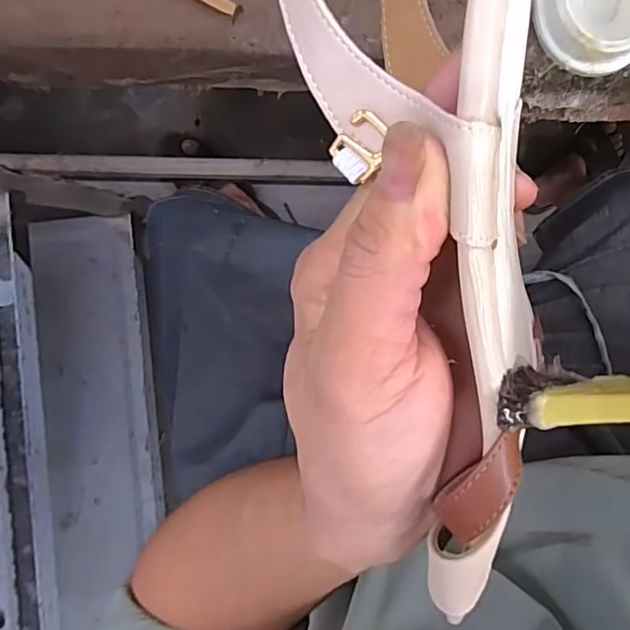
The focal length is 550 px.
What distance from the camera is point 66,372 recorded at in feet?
3.192

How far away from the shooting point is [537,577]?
287 mm

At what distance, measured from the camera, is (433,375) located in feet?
0.449

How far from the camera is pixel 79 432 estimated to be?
991 millimetres

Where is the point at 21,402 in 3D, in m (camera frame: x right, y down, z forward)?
(-0.288, 0.078, 0.678)

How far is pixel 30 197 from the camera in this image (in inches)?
27.68

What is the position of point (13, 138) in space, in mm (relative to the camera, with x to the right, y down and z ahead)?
(-543, -352, 1144)

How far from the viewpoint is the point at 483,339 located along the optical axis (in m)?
0.131

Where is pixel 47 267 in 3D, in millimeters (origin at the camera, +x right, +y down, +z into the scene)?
(-383, -88, 941)

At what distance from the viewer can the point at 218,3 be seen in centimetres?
35.8

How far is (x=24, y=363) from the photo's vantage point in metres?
0.680

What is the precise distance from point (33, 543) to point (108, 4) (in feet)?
1.829

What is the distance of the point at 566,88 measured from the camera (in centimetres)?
38.5
